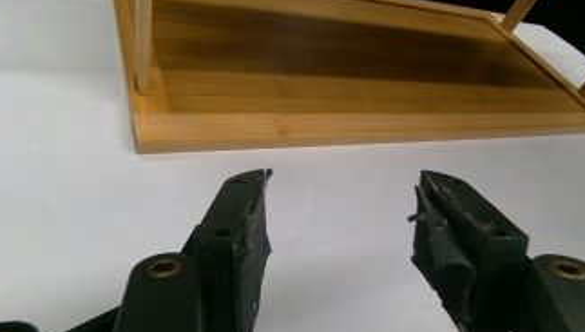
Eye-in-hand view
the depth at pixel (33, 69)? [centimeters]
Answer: 22.2
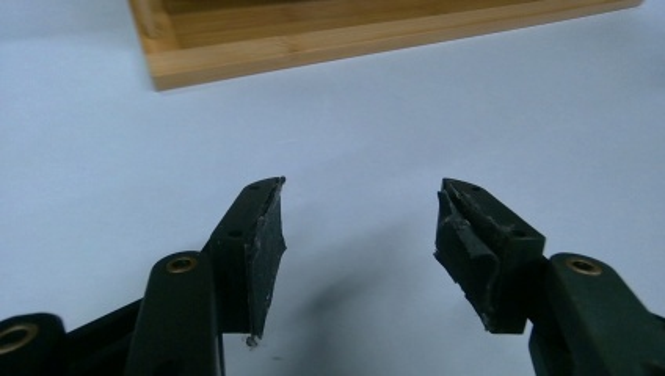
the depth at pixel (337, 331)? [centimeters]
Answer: 12.0
